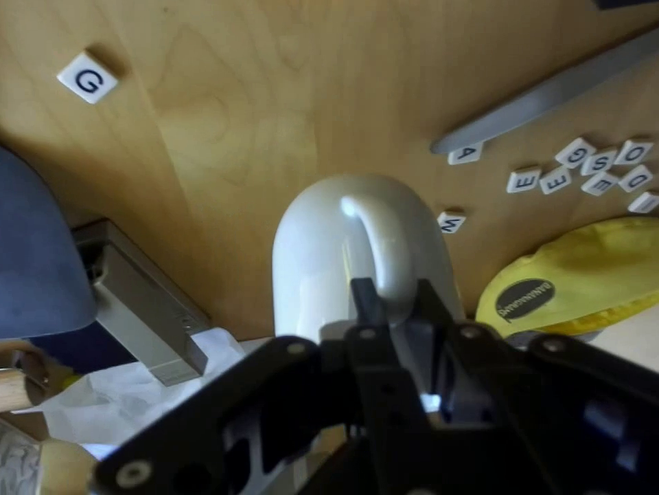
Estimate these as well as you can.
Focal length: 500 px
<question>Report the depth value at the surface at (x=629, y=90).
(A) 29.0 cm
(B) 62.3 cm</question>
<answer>A</answer>
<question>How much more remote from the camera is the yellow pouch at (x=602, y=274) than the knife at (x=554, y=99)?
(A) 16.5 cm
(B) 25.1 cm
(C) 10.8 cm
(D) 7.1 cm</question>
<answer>C</answer>
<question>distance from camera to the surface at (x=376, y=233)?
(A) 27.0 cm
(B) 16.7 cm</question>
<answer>B</answer>
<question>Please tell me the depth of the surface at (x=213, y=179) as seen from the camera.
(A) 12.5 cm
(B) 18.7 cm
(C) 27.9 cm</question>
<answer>C</answer>
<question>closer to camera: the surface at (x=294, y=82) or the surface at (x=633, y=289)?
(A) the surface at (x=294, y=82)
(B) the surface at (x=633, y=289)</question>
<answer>A</answer>
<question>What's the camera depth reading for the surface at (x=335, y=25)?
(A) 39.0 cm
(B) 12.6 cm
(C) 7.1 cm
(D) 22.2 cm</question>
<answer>D</answer>
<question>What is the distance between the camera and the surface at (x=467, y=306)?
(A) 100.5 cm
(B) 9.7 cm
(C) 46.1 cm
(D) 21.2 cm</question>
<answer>C</answer>
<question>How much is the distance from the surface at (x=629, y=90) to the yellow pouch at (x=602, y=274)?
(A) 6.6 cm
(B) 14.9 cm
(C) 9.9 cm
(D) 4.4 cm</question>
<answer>B</answer>
